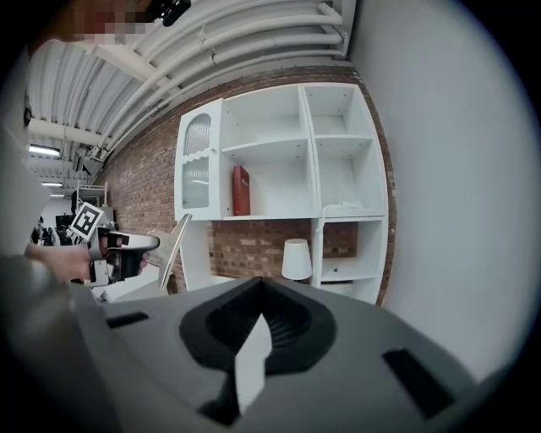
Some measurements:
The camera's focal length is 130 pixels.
1. I want to know how far the point at x=219, y=249 is from the camera. [centimetres] Answer in JSON.
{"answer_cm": 91.3}
2. I want to know how far the point at x=336, y=111 is from the camera. [centimetres] Answer in JSON.
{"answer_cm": 58.3}
3. I want to know how far the point at x=226, y=120 is from the camera. [centimetres] Answer in JSON.
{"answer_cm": 56.7}
4. I want to know how far the point at x=289, y=221 is from the camera. [centimetres] Answer in JSON.
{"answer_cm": 78.9}
5. I want to know how far the point at x=353, y=244 is from the camera. [centimetres] Answer in JSON.
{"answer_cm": 70.4}
6. I want to know how far the point at x=235, y=241 is from the camera. [centimetres] Answer in JSON.
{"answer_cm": 87.9}
7. Estimate the camera's range to the point at x=336, y=266. [centimetres] Answer in JSON.
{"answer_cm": 55.1}
